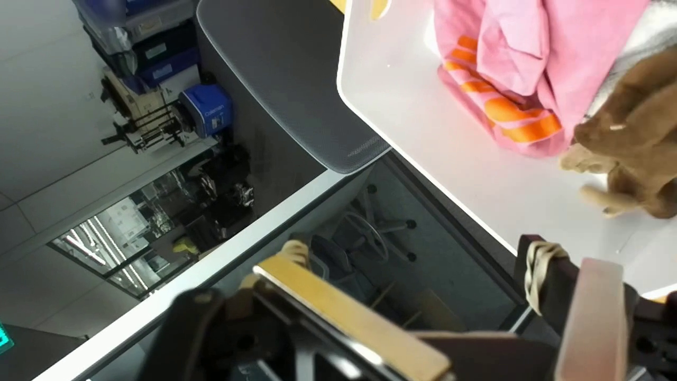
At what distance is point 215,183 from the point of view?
5184 millimetres

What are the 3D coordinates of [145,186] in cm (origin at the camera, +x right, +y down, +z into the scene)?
(-255.6, -7.7, 508.3)

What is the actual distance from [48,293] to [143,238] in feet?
3.786

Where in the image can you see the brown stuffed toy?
(637,132)

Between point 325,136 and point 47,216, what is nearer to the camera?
point 325,136

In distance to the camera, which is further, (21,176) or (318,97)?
(21,176)

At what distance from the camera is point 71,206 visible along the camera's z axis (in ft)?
15.119

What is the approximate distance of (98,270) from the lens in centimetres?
490.1

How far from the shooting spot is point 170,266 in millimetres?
5207

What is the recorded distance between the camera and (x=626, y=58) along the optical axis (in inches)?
14.06

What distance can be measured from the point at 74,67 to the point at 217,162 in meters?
1.857

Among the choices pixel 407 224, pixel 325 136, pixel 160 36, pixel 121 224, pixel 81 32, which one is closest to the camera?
pixel 325 136

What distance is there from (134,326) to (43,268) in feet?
9.192

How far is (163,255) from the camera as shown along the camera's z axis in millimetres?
5162

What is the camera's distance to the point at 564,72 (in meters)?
0.380

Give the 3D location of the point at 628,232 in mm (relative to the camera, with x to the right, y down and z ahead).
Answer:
(341, 48, 461)

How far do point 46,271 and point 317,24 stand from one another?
517.1 centimetres

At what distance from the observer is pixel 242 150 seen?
17.105 ft
